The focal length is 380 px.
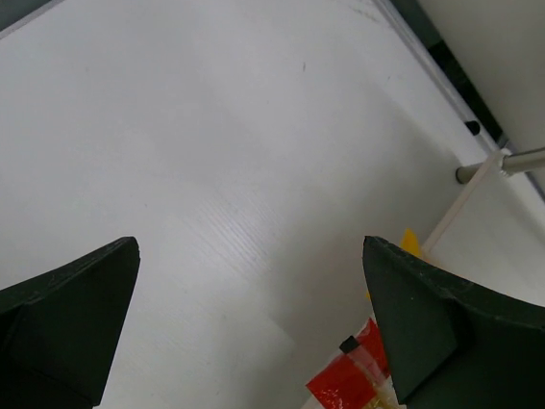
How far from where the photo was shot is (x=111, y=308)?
0.404 feet

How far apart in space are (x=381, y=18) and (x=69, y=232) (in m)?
0.469

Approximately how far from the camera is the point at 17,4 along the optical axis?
350 millimetres

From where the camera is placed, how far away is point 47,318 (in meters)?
0.087

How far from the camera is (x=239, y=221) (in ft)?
1.303

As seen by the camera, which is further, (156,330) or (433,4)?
(433,4)

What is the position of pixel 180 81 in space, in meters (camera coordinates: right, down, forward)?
(-0.096, -0.127, 0.385)

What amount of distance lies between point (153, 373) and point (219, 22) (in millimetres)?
367

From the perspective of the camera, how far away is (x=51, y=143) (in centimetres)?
32.9

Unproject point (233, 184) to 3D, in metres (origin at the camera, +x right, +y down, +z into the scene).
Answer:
(-0.042, -0.021, 0.398)

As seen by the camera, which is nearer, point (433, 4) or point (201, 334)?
point (201, 334)

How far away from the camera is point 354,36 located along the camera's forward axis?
489 millimetres

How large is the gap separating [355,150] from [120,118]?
0.275 m

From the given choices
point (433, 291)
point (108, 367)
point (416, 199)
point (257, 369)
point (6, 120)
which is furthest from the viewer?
point (416, 199)

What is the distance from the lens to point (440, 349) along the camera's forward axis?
0.087m

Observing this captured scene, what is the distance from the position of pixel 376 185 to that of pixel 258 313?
0.718ft

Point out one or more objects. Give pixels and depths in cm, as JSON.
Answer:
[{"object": "silver shelf leg", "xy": [533, 159], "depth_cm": 44.3}]

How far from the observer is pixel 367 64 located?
1.619ft
